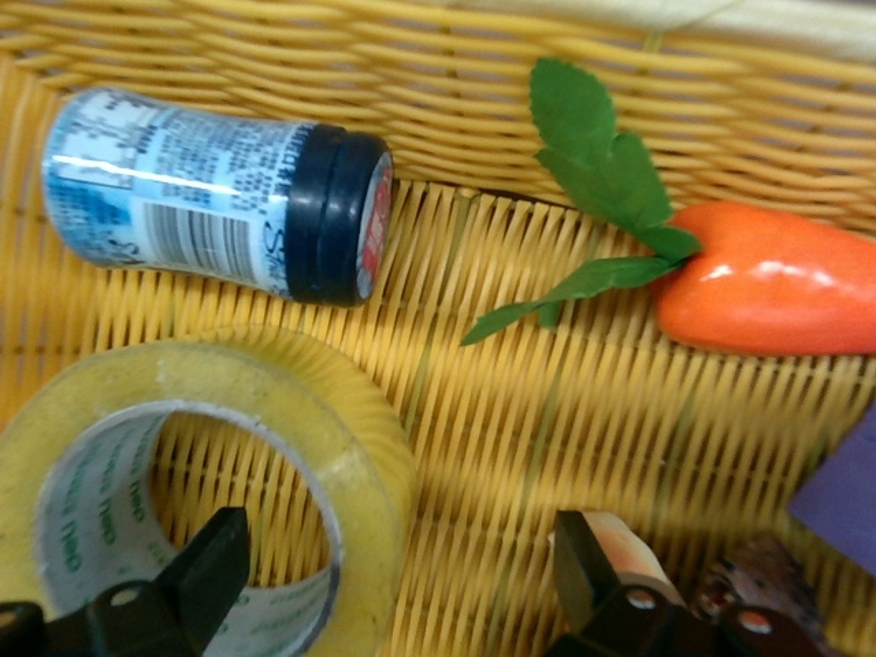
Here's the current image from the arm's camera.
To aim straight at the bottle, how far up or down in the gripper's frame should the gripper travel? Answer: Up 97 mm.
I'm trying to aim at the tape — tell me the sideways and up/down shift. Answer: Left 11 mm and up 30 mm.
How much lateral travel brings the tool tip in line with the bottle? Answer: Left 46 mm.
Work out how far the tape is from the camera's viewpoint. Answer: About 136 mm.
